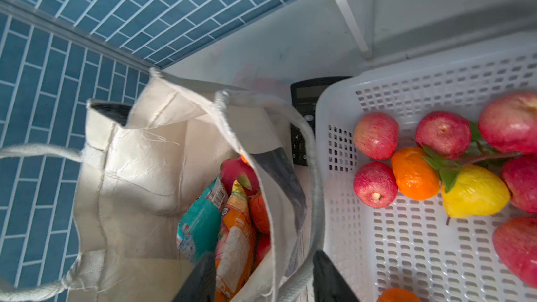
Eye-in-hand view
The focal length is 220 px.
**Question:** Which side of the orange at pixel 417,178, right or left in the camera view, faces away from the teal packet at pixel 199,224?
**Answer:** right

**Question:** With only the camera's flash as light, would the black calculator receive more flash light than the orange at pixel 417,178?
**Answer:** no

**Question:** Suppose the black calculator is dragged straight away from the teal packet at pixel 199,224. Which way does it move in the camera's view, left or right?
**Answer:** right

**Question:** Would panning the wrist camera slightly right bring the orange at pixel 417,178 nearer the image centre?
**Answer:** yes

**Question:** Would an arrow drawn from the gripper pointing away from the black calculator aim to the right or left?
**Answer:** left

